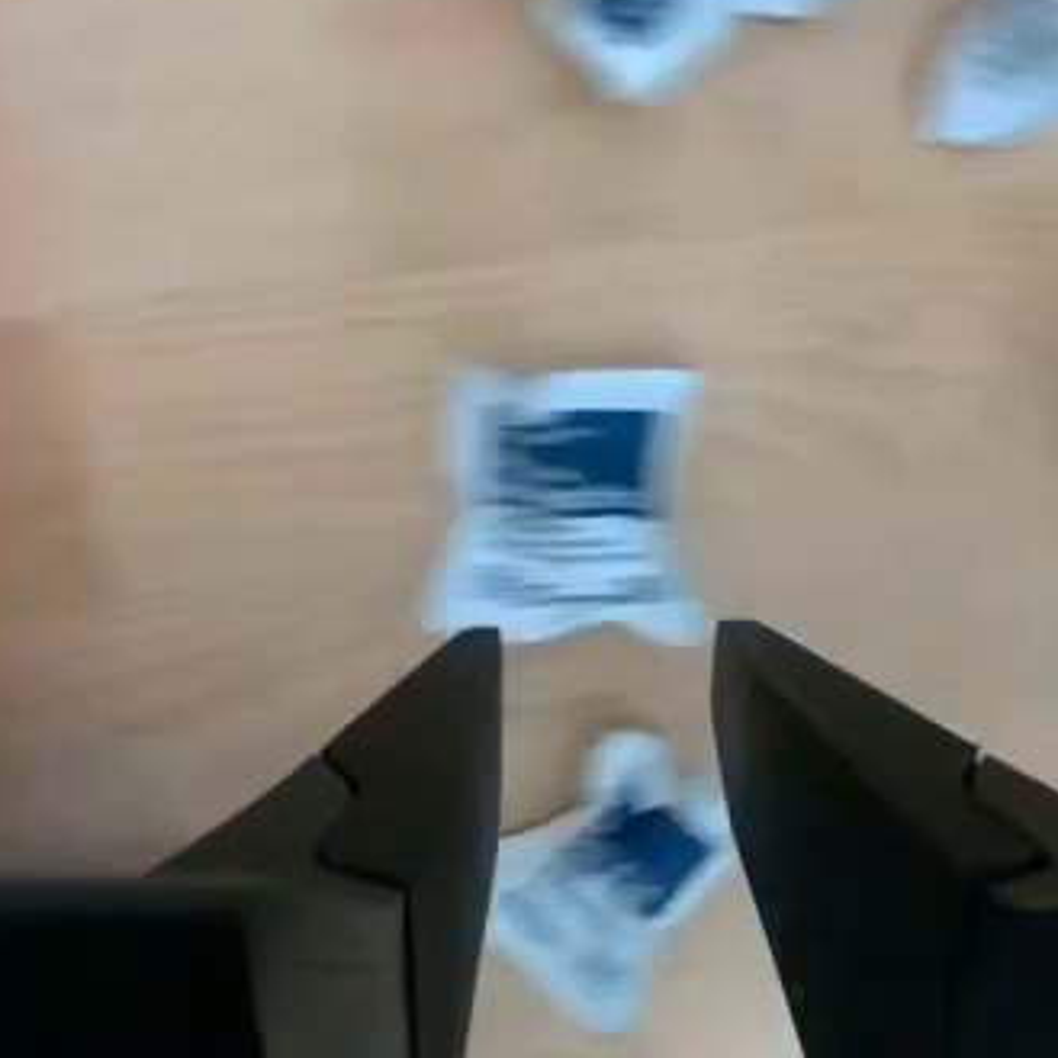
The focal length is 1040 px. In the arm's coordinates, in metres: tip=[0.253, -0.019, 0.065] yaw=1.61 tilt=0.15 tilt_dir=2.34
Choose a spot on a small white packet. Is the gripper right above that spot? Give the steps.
Small white packet: pixel (557, 442)
Going straight down, the gripper lands at: (519, 486)
Offset right in the picture: about 0.006 m
Offset up in the picture: about 0.008 m
Picture right, in the arm's axes = (cos(yaw), sin(yaw)) = (cos(1.61), sin(1.61)) = (-0.039, 0.999)
Picture up, in the arm's axes = (-sin(yaw), cos(yaw)) = (-0.999, -0.039)
Move = offset right * picture right + offset up * picture up = 0.006 * (-0.039, 0.999) + 0.008 * (-0.999, -0.039) = (-0.008, 0.006) m
Target = tip + move = (0.253, -0.019) + (-0.008, 0.006) = (0.245, -0.013) m
Distance to move = sqrt((-0.008)^2 + 0.006^2) = 0.010 m
Lined up (within 0.02 m)? 0.010 < 0.02, so yes
